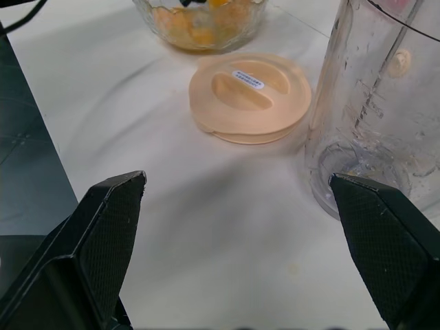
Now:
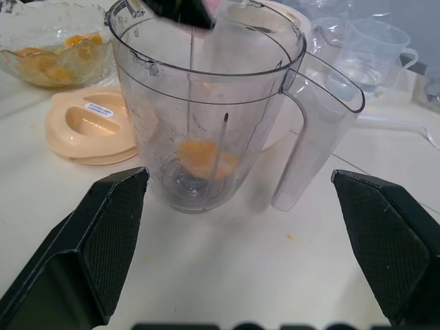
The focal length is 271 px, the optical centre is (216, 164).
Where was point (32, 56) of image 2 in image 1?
[183, 13]
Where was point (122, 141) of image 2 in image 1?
[272, 120]
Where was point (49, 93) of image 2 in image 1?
[193, 57]
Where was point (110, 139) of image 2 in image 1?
[258, 116]
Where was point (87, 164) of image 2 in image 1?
[229, 141]
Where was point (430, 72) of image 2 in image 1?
out of view
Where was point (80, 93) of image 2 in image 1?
[227, 58]
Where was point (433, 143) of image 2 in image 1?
out of view
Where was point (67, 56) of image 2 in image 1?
[219, 15]
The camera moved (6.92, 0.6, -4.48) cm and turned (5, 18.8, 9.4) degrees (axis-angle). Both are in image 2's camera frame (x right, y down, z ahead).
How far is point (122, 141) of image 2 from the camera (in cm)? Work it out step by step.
Same point in image 1: (272, 120)
Lens distortion: small
Without the rotation = (272, 120) rotated by (-5, -18.8, -9.4) degrees = (176, 143)
Disparity in x = 176 - 122 = 54 px
Pixels from centre = 176 - 216 = -40 px
Depth = (focal length * move right - pixels from centre * move ahead) / disparity = (271 * 6.92 - (-40) * (-4.48)) / 54 = (1875.32 - 179.2) / 54 = 1696.12 / 54 = 31.4 cm
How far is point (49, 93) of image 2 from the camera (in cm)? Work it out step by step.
Same point in image 1: (193, 57)
Lens distortion: small
Without the rotation = (193, 57) rotated by (-5, -18.8, -9.4) degrees = (83, 88)
Disparity in x = 83 - 49 = 34 px
Pixels from centre = 83 - 216 = -133 px
Depth = (focal length * move right - pixels from centre * move ahead) / disparity = (271 * 6.92 - (-133) * (-4.48)) / 34 = (1875.32 - 595.84) / 34 = 1279.48 / 34 = 37.6 cm
